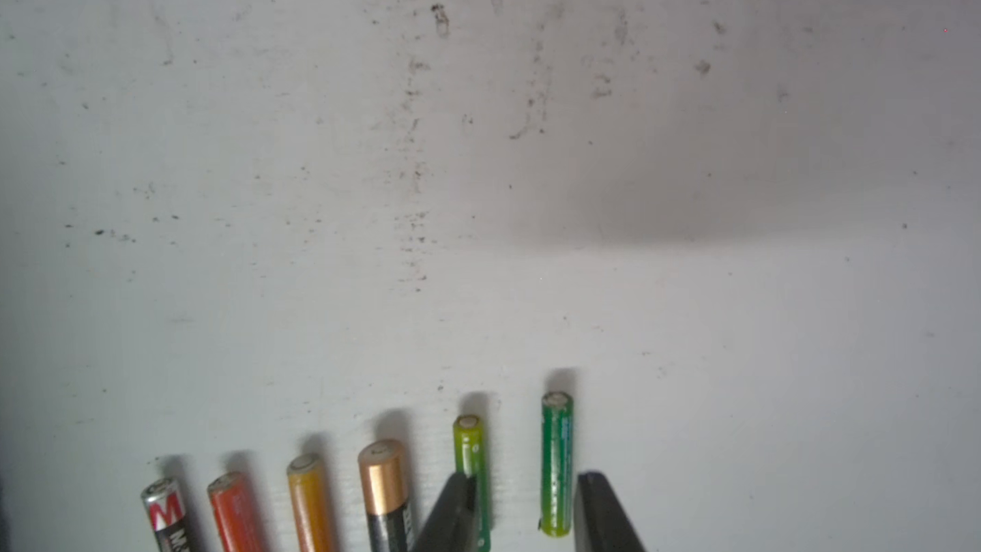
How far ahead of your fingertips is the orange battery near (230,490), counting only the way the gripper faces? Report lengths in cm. 4
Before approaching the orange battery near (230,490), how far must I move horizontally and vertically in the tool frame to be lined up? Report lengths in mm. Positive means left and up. 95, -50
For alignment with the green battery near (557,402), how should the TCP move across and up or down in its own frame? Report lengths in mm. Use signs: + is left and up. -13, -21
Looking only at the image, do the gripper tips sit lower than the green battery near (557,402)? yes
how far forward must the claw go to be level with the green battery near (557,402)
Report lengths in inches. 2
